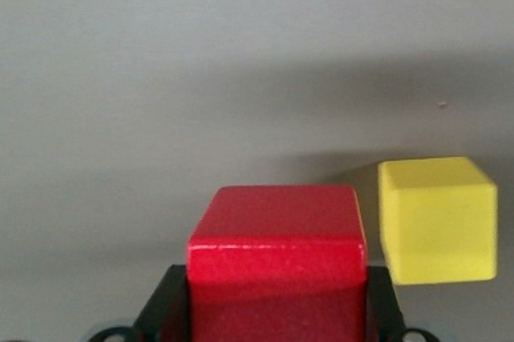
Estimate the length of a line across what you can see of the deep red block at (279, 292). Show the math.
Real span ≈ 4.9 cm
Edges: (189, 292), (365, 292)
Span in the image = 365 - 189 = 176 px
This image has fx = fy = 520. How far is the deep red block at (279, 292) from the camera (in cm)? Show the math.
Depth = focal length × real span / span in the image = 520 × 4.9 / 176 = 14.5 cm
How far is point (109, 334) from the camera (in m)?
0.115
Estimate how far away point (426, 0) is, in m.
0.279
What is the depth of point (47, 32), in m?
0.279
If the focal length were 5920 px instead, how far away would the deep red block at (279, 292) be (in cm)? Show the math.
Depth = focal length × real span / span in the image = 5920 × 4.9 / 176 = 164.8 cm
